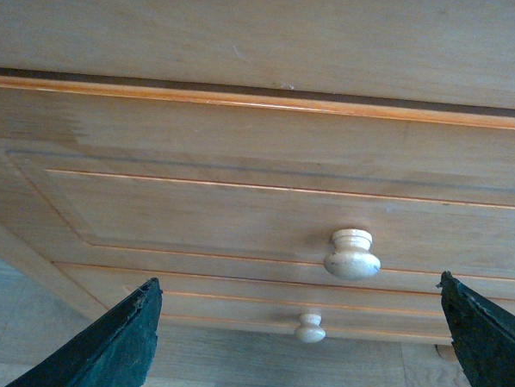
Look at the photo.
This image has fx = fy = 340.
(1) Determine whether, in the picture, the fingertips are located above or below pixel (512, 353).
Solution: The fingertips appear above pixel (512, 353) in the picture.
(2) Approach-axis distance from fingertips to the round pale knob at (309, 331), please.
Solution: Approximately 11.3 centimetres.
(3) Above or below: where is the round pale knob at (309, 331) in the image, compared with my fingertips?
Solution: In the image, the round pale knob at (309, 331) is below the fingertips.
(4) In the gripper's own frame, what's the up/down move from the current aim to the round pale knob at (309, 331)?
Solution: Just 15.1 centimetres down.
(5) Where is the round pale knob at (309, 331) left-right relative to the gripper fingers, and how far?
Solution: Probably 2.6 centimetres to the right.
